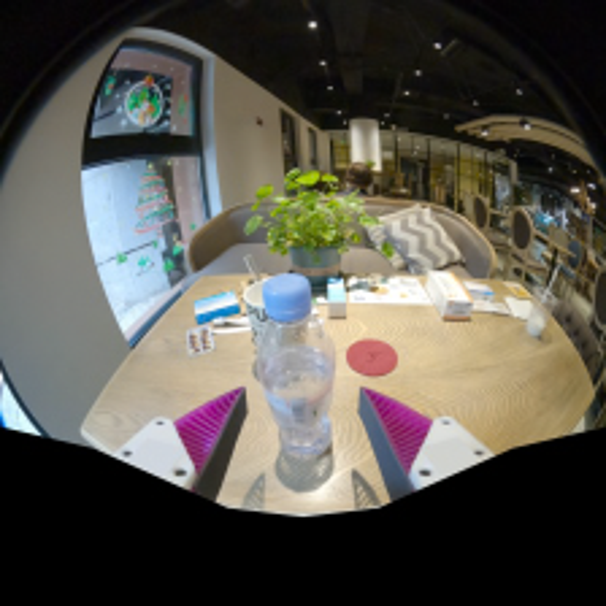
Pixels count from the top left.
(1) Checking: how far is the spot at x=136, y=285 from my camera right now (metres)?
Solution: 1.054 metres.
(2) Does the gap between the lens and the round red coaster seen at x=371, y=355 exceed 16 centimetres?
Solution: Yes.
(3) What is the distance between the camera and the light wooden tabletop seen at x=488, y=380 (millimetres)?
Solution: 297 millimetres.
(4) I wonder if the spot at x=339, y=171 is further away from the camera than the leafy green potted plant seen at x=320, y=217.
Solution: Yes.
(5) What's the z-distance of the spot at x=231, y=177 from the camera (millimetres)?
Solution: 1816 millimetres.
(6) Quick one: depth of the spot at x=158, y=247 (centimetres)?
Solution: 121.7 centimetres.
